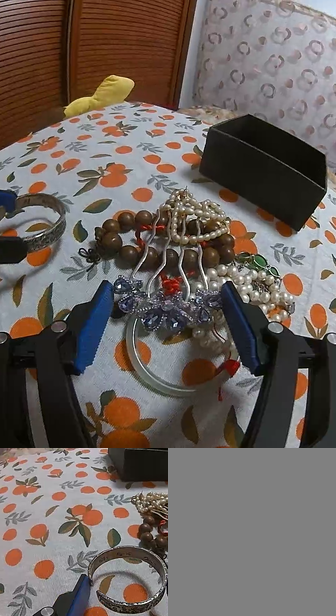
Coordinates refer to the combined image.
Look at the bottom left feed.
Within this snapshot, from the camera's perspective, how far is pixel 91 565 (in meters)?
0.134

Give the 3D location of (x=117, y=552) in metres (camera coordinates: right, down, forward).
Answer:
(0.027, 0.017, 0.142)

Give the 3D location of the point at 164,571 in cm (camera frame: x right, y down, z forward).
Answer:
(5.8, 2.9, 11.6)

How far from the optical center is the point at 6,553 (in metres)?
0.181

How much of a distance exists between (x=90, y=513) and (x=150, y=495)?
0.303 ft

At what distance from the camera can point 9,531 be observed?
0.204 metres

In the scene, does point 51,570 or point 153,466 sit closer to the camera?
point 51,570

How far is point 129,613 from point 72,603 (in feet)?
0.136

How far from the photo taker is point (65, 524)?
8.09 inches

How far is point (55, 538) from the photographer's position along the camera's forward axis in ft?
0.628

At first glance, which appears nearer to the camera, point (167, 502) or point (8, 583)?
point (8, 583)

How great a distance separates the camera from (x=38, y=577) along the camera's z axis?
15.9 centimetres

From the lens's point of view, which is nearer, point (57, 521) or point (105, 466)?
point (57, 521)

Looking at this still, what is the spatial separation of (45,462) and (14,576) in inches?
9.94

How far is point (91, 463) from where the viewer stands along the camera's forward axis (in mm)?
317

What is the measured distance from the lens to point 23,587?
6.02 inches

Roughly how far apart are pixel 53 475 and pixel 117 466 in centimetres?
11.0

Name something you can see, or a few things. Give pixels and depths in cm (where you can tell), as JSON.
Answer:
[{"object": "bedspread", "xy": [21, 522], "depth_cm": 21.4}, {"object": "silver cuff bangle", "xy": [129, 579]}]
